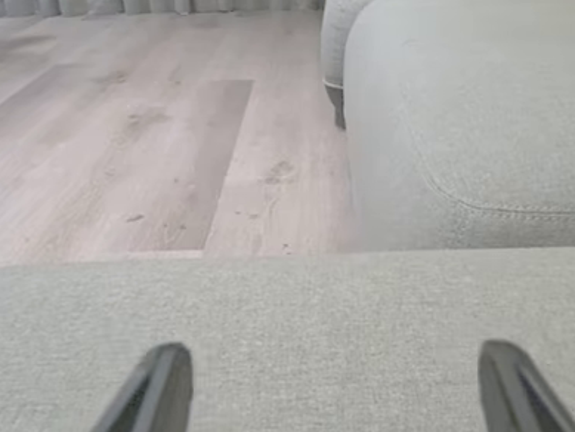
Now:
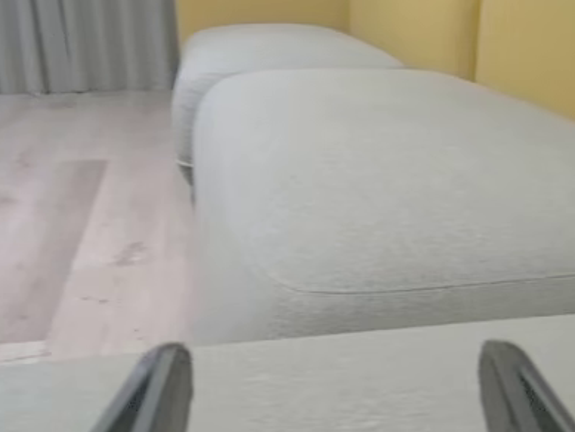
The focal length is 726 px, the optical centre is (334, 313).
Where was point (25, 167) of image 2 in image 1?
[176, 85]
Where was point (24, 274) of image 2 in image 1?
[180, 187]
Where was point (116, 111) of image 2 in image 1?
[260, 31]
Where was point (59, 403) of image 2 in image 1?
[287, 288]
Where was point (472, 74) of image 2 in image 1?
out of view
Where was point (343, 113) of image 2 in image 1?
[509, 33]
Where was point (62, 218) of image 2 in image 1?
[213, 135]
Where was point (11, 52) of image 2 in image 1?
out of view
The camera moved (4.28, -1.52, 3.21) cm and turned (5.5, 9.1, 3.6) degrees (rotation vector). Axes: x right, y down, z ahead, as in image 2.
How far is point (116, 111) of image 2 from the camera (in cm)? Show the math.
In image 1: (260, 31)
Lens distortion: small
Without the rotation = (260, 31) rotated by (-5.5, -9.1, -3.6) degrees = (129, 110)
Parallax in x = 129 - 116 = 13 px
Pixels from centre = 129 - 334 = -205 px
Depth = (focal length * move right - pixels from centre * move ahead) / parallax = (726 * 4.28 - (-205) * 3.21) / 13 = (3107.28 - (-658.05)) / 13 = 3765.33 / 13 = 289.6 cm
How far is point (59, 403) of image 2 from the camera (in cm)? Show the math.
In image 1: (287, 288)
Lens distortion: small
Without the rotation = (287, 288) rotated by (-5.5, -9.1, -3.6) degrees = (170, 365)
Parallax in x = 170 - 59 = 111 px
Pixels from centre = 170 - 334 = -164 px
Depth = (focal length * move right - pixels from centre * move ahead) / parallax = (726 * 4.28 - (-164) * 3.21) / 111 = (3107.28 - (-526.44)) / 111 = 3633.72 / 111 = 32.7 cm
